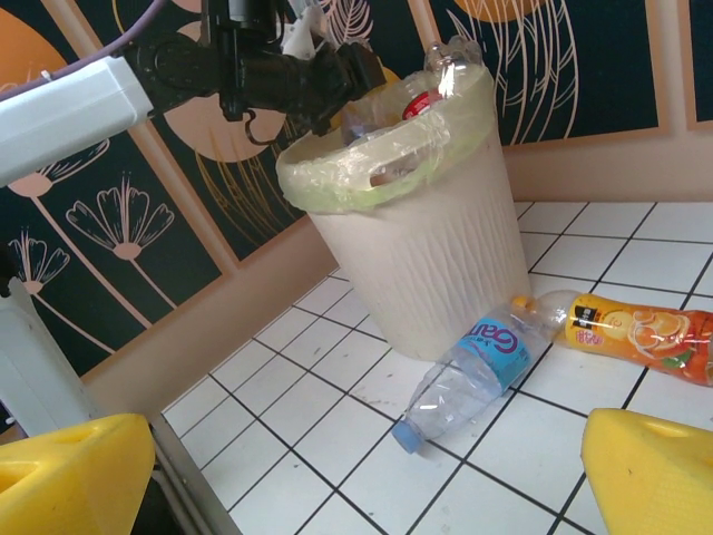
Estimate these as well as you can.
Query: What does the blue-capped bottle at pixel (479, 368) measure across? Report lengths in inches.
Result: Roughly 3 in
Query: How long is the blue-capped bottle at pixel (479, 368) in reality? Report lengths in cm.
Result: Roughly 21 cm
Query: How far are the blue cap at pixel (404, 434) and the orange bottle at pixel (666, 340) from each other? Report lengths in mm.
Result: Roughly 254 mm
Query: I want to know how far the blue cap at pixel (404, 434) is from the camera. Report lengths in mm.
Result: Roughly 439 mm
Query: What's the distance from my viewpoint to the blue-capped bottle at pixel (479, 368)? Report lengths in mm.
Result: Roughly 446 mm
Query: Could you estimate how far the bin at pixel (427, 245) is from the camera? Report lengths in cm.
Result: Roughly 47 cm
